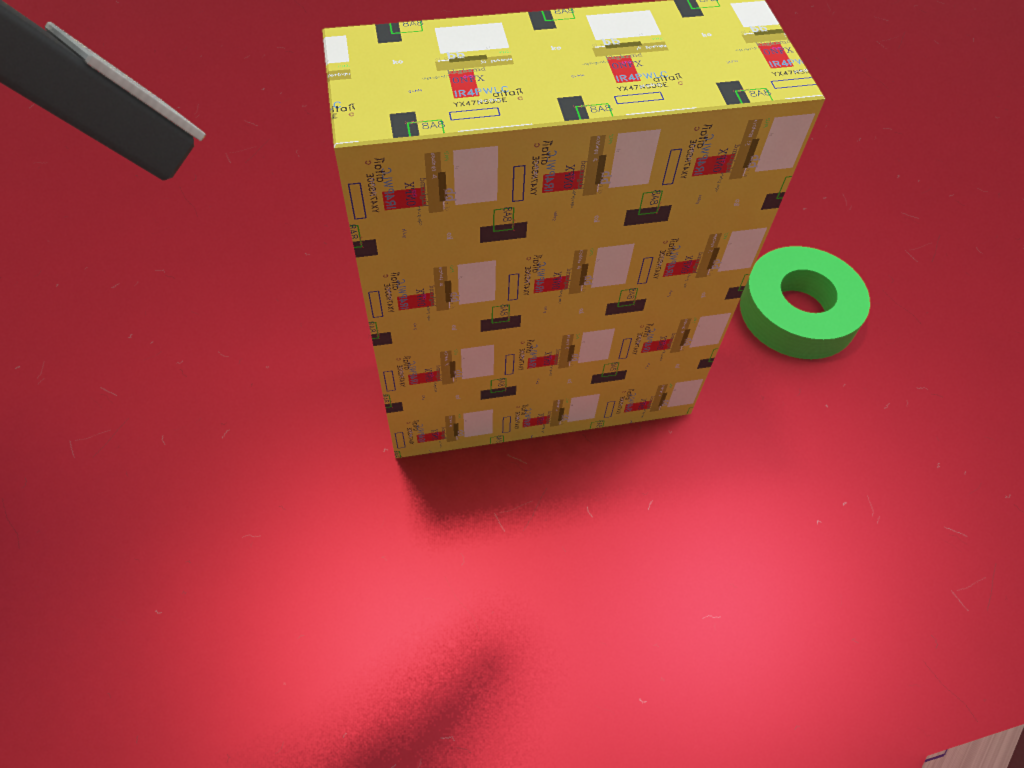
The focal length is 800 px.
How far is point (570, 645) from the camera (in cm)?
35.8
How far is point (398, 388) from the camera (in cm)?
35.3
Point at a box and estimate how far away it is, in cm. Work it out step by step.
Location: (559, 206)
Endpoints: (353, 243), (780, 201)
Size in the image = √((780 − 353)² + (243 − 201)²) = 429 px
Actual size ≈ 15.6 cm
Depth = focal length × actual size ÷ size in the image = 800 × 15.6 ÷ 429 = 29.1 cm
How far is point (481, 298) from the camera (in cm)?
31.1
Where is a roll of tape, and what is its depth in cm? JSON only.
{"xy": [812, 281], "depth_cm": 46.5}
